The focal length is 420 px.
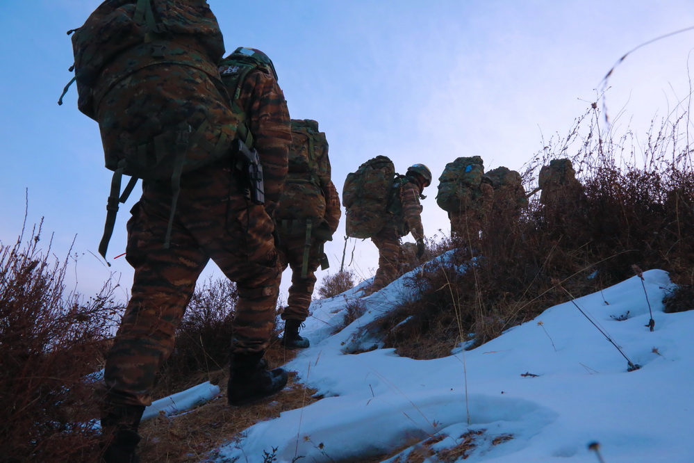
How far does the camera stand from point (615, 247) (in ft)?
9.47

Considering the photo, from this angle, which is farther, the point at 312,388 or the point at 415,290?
the point at 415,290

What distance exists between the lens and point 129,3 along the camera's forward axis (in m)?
1.96

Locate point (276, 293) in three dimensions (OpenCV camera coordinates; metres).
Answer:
(-0.43, 0.38, 2.56)

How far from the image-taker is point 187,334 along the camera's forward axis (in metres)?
3.68

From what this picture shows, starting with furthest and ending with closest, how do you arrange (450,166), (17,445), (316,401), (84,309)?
(450,166)
(316,401)
(84,309)
(17,445)

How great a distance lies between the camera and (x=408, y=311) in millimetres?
3484

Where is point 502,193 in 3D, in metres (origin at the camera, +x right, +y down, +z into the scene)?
(1.50, -0.37, 4.09)

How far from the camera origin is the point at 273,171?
234cm

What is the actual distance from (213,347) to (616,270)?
10.5ft

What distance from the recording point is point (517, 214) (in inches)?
146

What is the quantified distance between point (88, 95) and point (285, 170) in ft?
3.28

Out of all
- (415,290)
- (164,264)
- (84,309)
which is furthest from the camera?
(415,290)

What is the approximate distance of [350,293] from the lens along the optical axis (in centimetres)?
777

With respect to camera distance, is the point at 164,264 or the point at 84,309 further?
the point at 164,264

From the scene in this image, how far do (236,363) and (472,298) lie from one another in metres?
1.75

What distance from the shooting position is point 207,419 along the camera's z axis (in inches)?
95.9

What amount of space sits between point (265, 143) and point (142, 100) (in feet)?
2.20

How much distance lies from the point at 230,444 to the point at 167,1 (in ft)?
6.87

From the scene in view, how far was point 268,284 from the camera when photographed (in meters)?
2.46

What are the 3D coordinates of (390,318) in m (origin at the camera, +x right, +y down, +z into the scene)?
(0.38, 0.75, 3.65)

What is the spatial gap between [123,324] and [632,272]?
2.95 meters

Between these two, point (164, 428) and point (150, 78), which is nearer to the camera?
point (150, 78)
